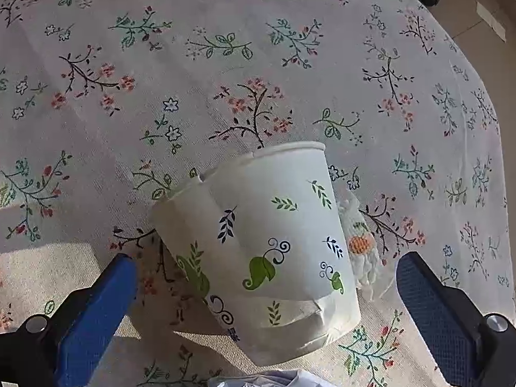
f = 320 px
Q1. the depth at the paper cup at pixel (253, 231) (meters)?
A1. 0.114 meters.

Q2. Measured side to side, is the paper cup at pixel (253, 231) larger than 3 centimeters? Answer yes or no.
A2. Yes.

